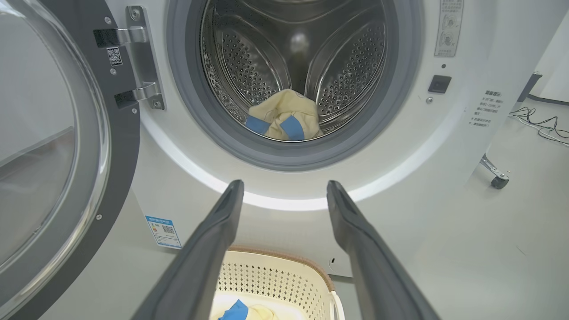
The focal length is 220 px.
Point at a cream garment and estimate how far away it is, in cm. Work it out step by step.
Position in the image: (287, 105)
Edge pixels: (246, 125), (316, 110)
Size in pixels = sqrt((316 - 246)^2 + (125 - 110)^2) = 72 px
Physical size: about 14.6 cm
Distance = focal length * physical size / size in pixels = 220 * 14.6 / 72 = 44.6 cm
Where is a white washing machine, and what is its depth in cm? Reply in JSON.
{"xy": [135, 79], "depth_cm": 28.8}
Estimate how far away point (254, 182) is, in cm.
41.0
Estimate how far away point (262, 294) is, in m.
0.471
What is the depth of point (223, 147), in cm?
37.3
